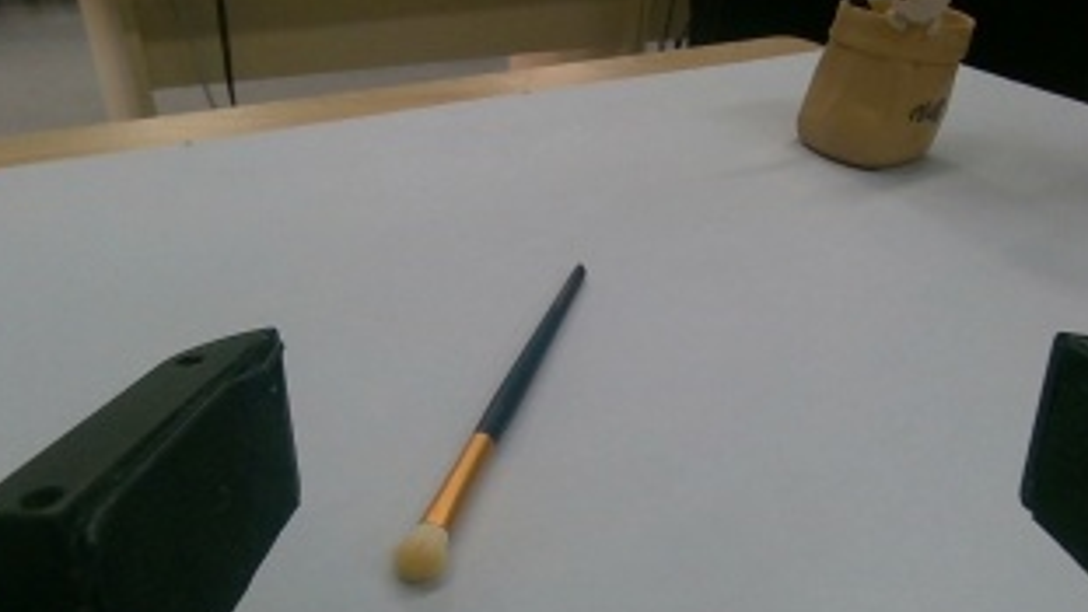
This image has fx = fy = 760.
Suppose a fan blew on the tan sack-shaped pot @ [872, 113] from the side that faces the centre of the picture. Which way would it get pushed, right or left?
Right.
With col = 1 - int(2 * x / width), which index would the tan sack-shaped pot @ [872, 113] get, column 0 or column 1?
Column 0.
